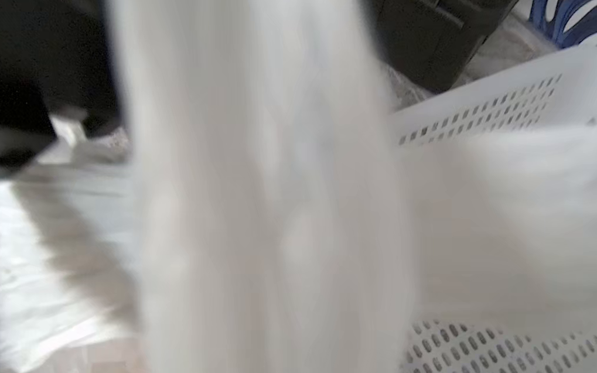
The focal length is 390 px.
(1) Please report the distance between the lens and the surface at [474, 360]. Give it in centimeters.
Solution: about 31.9 cm
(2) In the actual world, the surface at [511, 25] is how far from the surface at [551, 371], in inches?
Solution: about 16.6 in
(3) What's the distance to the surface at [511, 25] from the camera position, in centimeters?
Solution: about 55.4 cm
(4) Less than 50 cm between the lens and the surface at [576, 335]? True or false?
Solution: true
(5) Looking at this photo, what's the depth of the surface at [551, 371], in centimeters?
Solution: about 32.1 cm
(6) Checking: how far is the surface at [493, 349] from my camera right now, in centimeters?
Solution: about 32.4 cm
